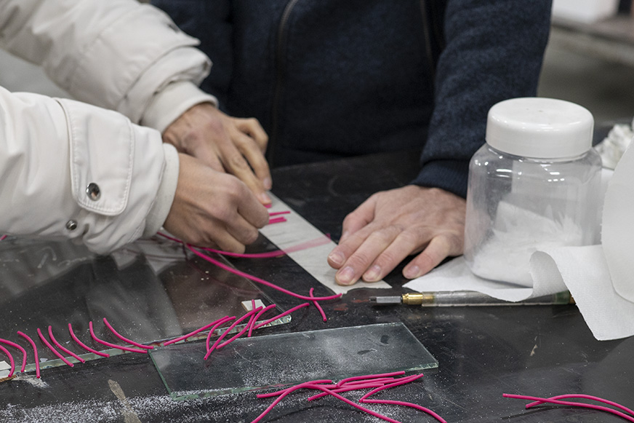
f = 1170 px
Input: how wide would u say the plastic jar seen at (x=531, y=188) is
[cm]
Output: Roughly 11.9 centimetres
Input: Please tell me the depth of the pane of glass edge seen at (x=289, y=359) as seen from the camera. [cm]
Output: Roughly 94.9 centimetres
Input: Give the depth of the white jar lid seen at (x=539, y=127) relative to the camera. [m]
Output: Roughly 0.976 metres
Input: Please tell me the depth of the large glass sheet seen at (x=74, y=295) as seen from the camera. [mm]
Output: Roughly 1058 millimetres
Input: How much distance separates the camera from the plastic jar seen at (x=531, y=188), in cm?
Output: Roughly 102.0 centimetres
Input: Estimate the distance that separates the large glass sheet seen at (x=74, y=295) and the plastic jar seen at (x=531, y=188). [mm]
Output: Roughly 414 millimetres
